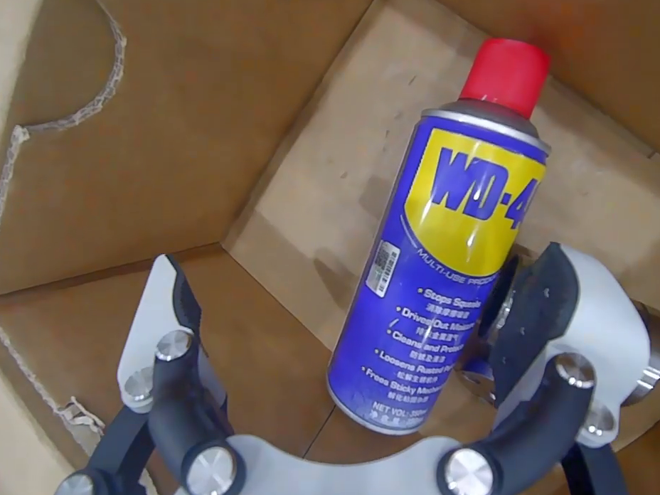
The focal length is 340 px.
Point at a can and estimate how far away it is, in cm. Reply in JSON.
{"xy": [473, 166], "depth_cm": 13.3}
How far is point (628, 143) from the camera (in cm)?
16.6
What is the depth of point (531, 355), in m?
0.079
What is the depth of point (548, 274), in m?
0.087
